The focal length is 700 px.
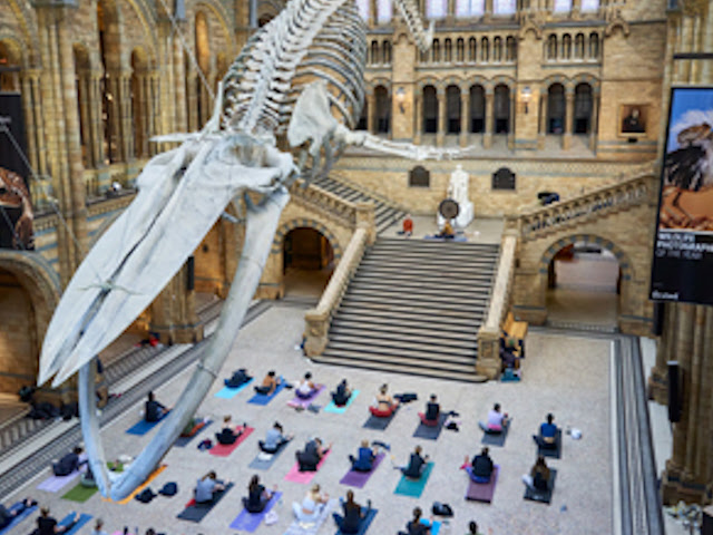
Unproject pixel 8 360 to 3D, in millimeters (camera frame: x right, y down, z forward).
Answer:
(-8534, 2281, 17251)

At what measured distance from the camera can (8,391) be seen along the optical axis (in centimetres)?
1752

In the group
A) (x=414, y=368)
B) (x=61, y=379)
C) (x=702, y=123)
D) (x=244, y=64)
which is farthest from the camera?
(x=414, y=368)

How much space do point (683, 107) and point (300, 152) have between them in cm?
576

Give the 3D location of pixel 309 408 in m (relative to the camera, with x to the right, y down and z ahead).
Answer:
(-1.11, 3.29, 16.43)

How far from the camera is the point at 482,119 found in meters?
28.3

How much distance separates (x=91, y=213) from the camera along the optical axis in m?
17.3

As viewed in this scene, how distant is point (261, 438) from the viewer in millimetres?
15109

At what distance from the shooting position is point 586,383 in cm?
1780

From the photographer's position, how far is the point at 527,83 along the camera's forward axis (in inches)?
1049

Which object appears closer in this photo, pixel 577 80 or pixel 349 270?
pixel 349 270

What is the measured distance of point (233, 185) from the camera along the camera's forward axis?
24.7 ft

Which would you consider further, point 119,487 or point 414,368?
point 414,368

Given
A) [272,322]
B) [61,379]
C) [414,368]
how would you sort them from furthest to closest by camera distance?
[272,322] > [414,368] > [61,379]

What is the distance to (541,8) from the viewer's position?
85.1 feet

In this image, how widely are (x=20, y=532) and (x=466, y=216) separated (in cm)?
1852

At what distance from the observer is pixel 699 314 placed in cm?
1211

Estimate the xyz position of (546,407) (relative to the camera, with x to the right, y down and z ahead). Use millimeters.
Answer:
(4483, 3300, 16572)

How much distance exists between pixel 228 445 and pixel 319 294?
11463mm

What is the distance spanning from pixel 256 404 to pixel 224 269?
30.4ft

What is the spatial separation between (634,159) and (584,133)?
7.70 feet

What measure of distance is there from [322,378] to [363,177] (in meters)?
12.5

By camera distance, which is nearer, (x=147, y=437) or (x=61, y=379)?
(x=61, y=379)
